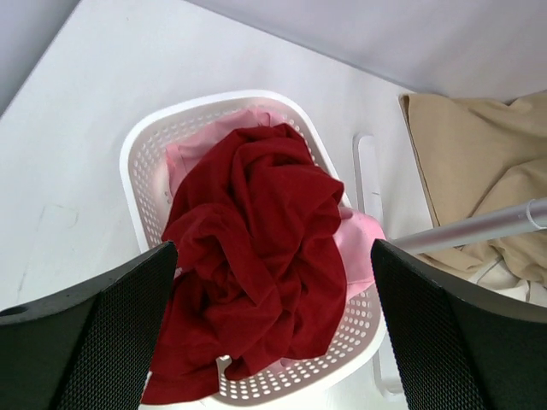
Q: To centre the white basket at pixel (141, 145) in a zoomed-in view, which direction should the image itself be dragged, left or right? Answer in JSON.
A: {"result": "right"}
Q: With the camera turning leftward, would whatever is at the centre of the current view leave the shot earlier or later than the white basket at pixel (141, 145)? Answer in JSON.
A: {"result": "earlier"}
